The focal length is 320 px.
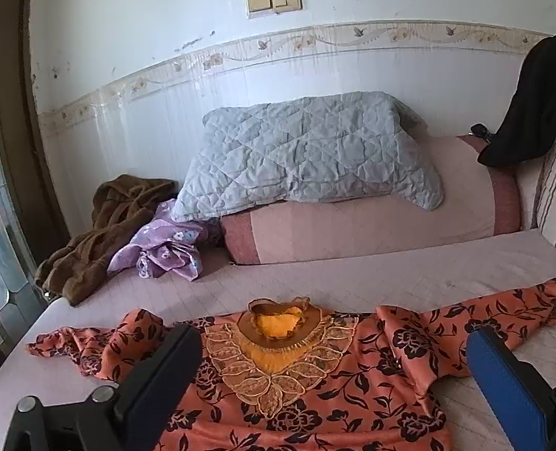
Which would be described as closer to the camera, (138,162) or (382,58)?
(382,58)

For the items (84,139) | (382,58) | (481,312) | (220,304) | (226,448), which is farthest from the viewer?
(84,139)

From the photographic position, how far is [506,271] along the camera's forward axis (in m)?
0.554

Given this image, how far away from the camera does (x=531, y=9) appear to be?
2.127 ft

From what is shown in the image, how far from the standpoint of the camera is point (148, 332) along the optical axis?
1.736 feet

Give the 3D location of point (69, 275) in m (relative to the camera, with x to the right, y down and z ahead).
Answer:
(-0.615, 0.137, 0.772)

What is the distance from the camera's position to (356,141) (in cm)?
70.2

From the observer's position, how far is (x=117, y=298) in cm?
73.2

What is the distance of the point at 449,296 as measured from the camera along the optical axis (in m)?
0.538

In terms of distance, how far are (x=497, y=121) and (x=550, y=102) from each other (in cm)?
35.6

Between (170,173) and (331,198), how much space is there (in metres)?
0.665

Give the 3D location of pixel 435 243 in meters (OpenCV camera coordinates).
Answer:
(0.390, 0.045, 0.722)

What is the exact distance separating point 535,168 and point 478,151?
0.174m

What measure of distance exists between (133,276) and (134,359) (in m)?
0.362

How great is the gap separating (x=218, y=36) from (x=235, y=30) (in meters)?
0.058

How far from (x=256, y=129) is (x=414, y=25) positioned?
59.8cm

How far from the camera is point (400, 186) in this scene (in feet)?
2.244

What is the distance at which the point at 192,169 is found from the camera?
78.4 cm

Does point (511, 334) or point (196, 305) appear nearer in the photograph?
point (511, 334)

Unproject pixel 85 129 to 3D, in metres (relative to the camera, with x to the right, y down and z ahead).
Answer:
(-0.798, -0.383, 1.082)

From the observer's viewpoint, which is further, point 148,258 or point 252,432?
point 148,258

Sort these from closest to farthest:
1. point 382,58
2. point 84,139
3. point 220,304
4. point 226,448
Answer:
point 226,448
point 220,304
point 382,58
point 84,139

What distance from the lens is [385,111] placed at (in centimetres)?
73.5
